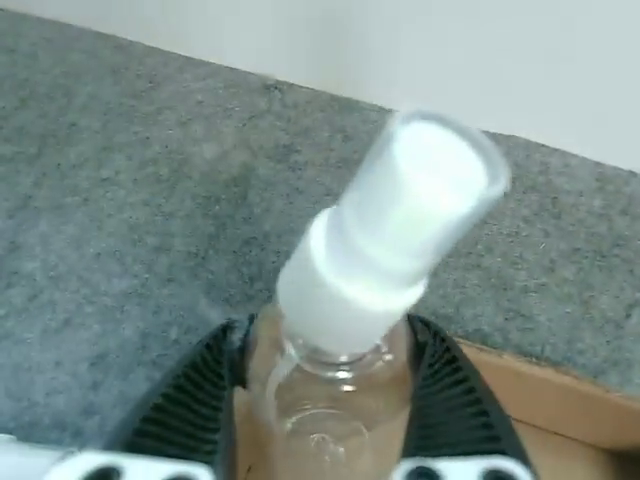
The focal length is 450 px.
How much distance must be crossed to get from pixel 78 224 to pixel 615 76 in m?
0.284

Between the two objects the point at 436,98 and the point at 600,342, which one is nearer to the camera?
the point at 600,342

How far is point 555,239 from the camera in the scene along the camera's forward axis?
0.750ft

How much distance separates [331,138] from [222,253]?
0.098 metres

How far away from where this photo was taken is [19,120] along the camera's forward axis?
0.934 feet

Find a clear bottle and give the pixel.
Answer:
[334, 416]

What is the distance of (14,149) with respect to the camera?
27.0cm

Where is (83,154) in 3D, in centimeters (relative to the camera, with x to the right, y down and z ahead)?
(-14.7, -5.1, 26.7)

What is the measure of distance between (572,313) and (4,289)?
0.268m

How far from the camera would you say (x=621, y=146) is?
0.815 feet

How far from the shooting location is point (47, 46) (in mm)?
329

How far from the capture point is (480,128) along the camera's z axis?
0.274 meters

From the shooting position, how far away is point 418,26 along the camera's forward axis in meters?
0.243

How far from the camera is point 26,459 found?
0.531 ft

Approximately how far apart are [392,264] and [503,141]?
217 millimetres

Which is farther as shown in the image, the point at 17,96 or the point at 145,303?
the point at 17,96

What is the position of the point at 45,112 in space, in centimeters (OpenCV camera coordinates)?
(-18.3, -8.2, 28.8)

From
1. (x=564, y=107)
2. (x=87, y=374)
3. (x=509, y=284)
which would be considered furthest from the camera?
(x=564, y=107)
